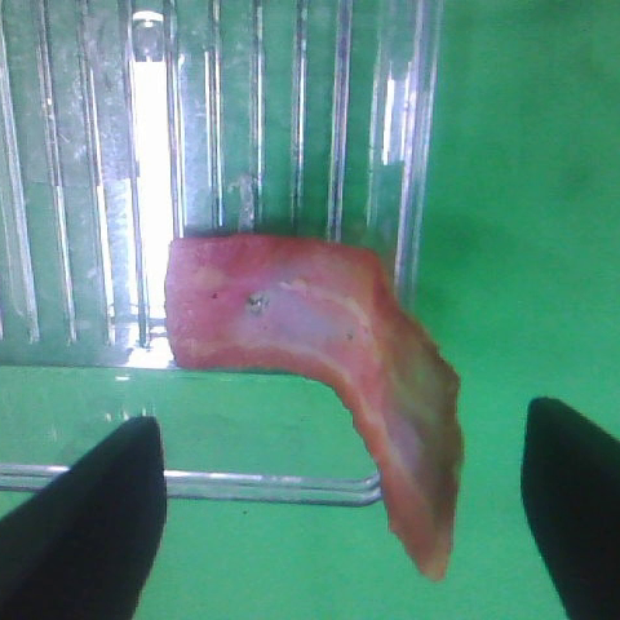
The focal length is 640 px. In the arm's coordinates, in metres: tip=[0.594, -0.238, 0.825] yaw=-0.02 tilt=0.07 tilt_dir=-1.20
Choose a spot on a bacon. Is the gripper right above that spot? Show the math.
Bacon: at (305, 323)
Spot straight below the gripper: (321, 302)
Gap right in the picture ≈ -0.004 m
Gap up in the picture ≈ -0.008 m
Picture right, in the arm's axes = (cos(yaw), sin(yaw)) = (cos(-0.02), sin(-0.02)) = (1.000, -0.020)
Picture up, in the arm's axes = (-sin(yaw), cos(yaw)) = (0.020, 1.000)
Move = gap right * picture right + gap up * picture up = -0.004 * (1.000, -0.020) + (-0.008) * (0.020, 1.000) = (-0.004, -0.008) m
New position = tip + move = (0.594, -0.238) + (-0.004, -0.008) = (0.590, -0.246) m
Distance to move = sqrt((-0.004)^2 + (-0.008)^2) = 0.009 m
Lined up (within 0.02 m)? 0.009 < 0.02, so yes
